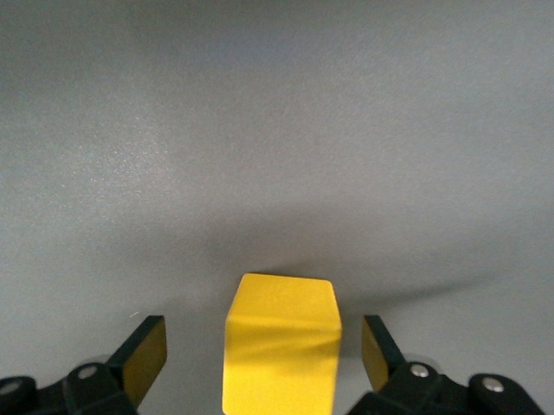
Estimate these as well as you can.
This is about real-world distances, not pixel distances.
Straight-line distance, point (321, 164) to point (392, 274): 2.8 in.
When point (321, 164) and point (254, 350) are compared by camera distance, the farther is point (321, 164).
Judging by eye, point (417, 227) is 7.0 in from the camera.
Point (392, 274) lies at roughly 7.2 in from the camera.
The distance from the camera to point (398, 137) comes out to 6.7 in.
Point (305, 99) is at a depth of 6.6 in.
